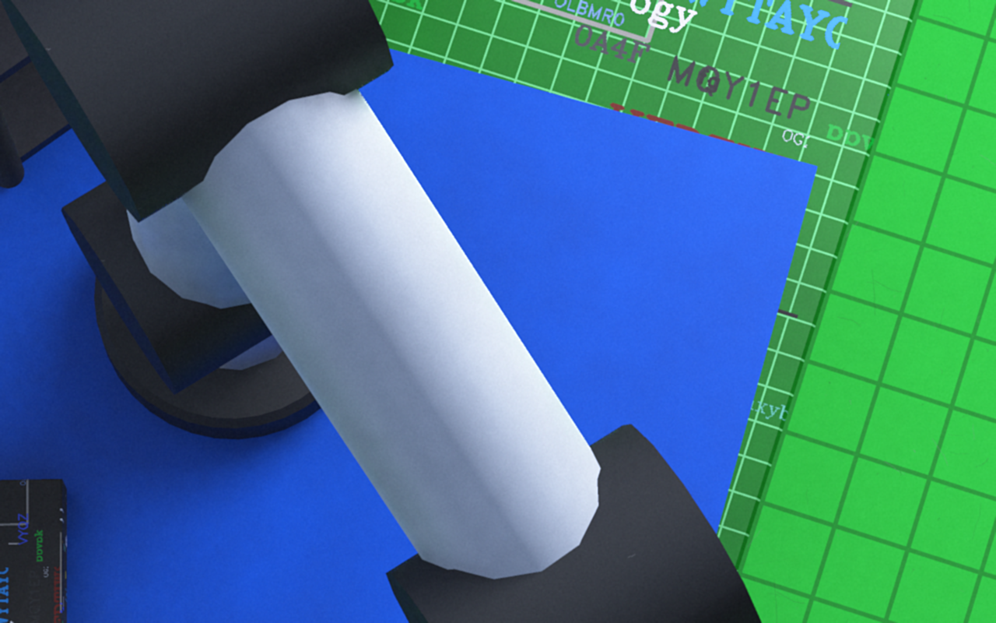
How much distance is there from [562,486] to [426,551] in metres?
0.060

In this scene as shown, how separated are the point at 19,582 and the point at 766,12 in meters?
0.469

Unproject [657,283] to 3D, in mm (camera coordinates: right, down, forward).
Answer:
(79, -14, 2142)

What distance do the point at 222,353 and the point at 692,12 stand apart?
13.47 inches

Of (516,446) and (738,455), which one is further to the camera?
(738,455)

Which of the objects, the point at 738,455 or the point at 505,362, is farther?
the point at 738,455

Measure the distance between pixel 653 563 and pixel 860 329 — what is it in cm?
130.0

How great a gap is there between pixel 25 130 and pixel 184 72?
23.14 inches

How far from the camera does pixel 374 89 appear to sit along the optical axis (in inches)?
85.17

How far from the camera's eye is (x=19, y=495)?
2.086 metres

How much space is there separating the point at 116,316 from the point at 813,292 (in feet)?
1.127

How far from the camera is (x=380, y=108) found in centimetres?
216.1

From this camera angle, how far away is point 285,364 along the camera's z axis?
2.095 meters

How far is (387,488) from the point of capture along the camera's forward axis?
1.653m

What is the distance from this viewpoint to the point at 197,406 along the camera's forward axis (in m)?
2.090

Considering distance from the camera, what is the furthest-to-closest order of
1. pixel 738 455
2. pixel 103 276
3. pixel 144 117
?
pixel 738 455, pixel 103 276, pixel 144 117

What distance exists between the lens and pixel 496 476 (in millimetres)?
1637

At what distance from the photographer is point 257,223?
5.266ft

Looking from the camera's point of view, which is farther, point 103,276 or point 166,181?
point 103,276

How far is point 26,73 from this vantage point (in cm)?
215.2

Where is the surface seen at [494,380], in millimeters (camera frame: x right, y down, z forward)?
(-1, 26, 1636)

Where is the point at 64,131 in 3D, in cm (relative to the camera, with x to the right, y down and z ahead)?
(-21.5, -8.9, 215.4)

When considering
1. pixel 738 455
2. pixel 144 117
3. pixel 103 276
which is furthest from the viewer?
pixel 738 455
